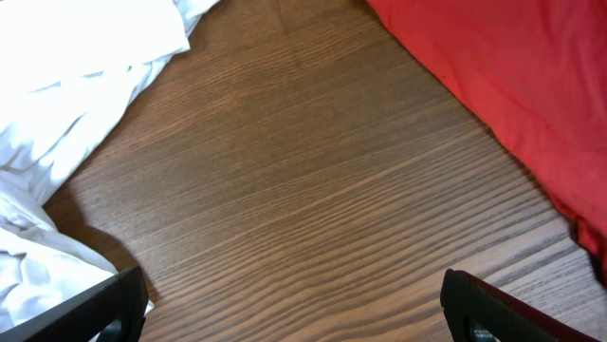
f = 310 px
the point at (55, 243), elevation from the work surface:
0.015 m
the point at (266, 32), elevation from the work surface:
0.000 m
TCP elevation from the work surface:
0.199 m
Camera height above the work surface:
0.297 m
